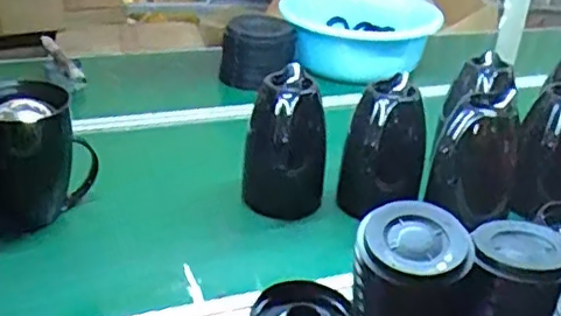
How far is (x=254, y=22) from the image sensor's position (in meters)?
1.532

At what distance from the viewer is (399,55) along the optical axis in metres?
1.550

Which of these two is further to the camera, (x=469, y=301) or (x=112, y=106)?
(x=112, y=106)

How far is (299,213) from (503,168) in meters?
0.349

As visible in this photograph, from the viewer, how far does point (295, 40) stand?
1.422 meters

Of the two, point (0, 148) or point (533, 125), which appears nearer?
point (0, 148)

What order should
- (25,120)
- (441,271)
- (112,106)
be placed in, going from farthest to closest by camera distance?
(112,106)
(25,120)
(441,271)

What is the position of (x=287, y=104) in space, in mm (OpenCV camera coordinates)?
(10, -76, 942)

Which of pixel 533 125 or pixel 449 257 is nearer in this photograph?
pixel 449 257

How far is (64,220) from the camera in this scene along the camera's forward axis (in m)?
1.030

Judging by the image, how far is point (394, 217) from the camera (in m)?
0.751

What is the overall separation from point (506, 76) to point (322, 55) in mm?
479

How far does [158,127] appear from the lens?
1.189 m

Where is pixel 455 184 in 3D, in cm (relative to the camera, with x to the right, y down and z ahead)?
(26.2, 4.0, 99.5)

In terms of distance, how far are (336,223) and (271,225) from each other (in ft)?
0.351

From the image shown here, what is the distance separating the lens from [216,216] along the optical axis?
1.089 meters

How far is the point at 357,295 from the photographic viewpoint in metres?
0.819

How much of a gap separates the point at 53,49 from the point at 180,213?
0.514m

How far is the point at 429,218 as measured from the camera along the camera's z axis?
0.747m

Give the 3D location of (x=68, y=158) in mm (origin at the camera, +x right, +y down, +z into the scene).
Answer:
(-305, 0, 960)

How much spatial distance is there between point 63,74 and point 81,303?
0.612 m

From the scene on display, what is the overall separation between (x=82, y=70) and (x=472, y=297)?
84.4cm

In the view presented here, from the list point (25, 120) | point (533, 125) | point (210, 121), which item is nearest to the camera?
point (25, 120)
